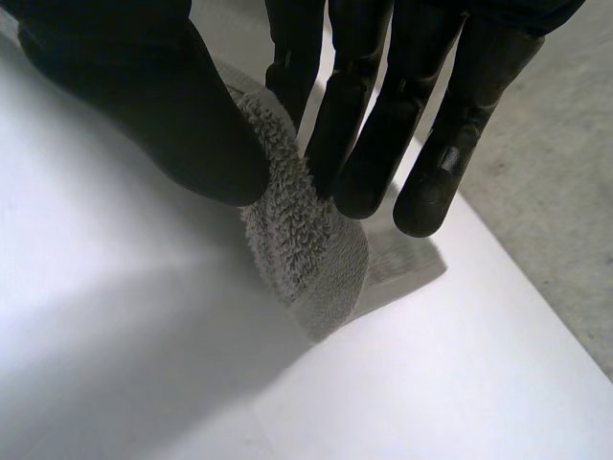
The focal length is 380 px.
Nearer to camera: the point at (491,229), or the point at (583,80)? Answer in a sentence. Of the point at (491,229) and the point at (583,80), nearest the camera position is the point at (583,80).
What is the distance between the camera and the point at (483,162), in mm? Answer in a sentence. Along the camera's viewing axis, the point at (483,162) is 610 millimeters out.
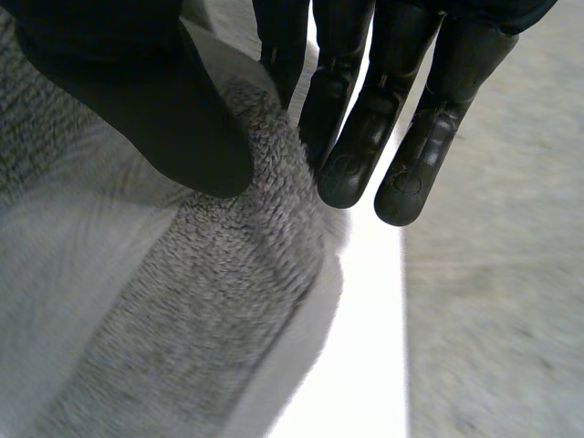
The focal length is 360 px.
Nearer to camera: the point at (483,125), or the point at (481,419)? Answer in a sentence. Of the point at (483,125) and the point at (481,419), nearest the camera position is the point at (481,419).
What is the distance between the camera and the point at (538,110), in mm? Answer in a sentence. Along the camera's viewing axis, the point at (538,110) is 535 millimeters out.
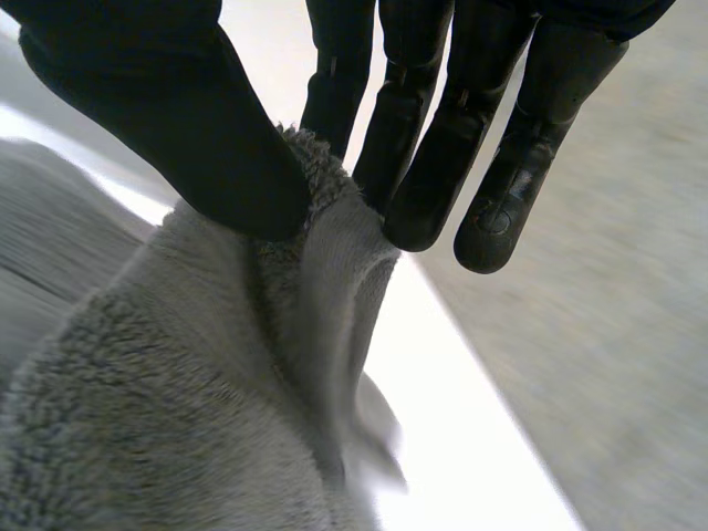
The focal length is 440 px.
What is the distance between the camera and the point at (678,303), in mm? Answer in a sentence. Along the camera's viewing axis, the point at (678,303) is 524 millimeters out.
